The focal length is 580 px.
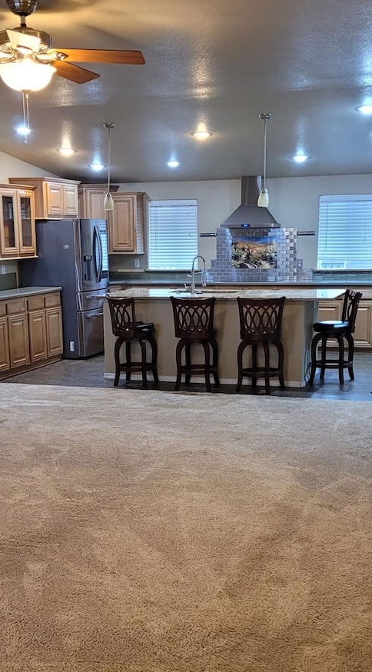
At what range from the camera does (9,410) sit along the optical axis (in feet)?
15.5

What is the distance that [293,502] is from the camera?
3.04 meters

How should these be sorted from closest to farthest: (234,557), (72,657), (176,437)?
1. (72,657)
2. (234,557)
3. (176,437)

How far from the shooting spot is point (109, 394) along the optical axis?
5238 millimetres

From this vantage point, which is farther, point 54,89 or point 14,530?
point 54,89

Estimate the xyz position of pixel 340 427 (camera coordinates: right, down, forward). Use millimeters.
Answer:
(1102, 649, 4228)

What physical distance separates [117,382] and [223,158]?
3.06 m

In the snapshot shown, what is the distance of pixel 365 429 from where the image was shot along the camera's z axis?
4178 mm

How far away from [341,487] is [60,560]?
156 cm

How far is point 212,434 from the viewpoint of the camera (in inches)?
161

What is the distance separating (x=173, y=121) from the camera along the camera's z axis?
18.2 ft

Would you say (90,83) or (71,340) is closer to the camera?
(90,83)

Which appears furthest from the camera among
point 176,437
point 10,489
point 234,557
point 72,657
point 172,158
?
point 172,158

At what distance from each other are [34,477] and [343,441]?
200 cm

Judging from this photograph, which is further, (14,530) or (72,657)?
(14,530)

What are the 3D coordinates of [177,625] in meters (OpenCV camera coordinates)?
(-0.03, 1.02, 2.11)

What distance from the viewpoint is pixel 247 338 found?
5298 mm

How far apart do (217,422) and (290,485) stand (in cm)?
119

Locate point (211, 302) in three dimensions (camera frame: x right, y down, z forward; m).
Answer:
(0.24, -0.31, 5.35)

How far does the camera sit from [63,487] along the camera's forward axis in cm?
321

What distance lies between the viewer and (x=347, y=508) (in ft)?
9.78

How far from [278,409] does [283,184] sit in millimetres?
4019

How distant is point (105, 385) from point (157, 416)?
1.43 m
